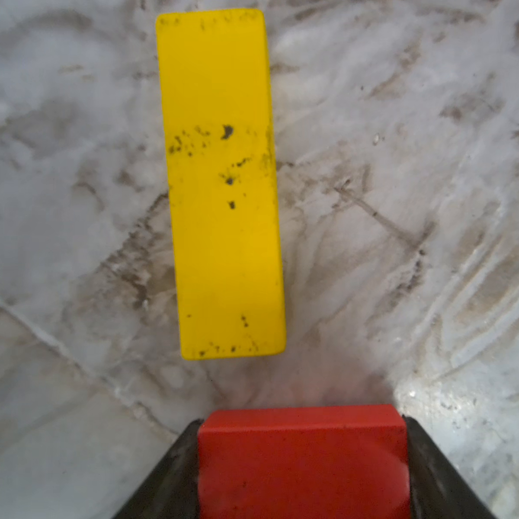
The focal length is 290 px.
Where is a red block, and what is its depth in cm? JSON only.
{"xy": [310, 462], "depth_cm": 8.0}
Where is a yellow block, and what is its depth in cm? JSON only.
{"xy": [212, 44], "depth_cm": 7.9}
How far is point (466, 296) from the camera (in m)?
0.098
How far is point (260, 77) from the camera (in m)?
0.080
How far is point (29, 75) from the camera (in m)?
0.092
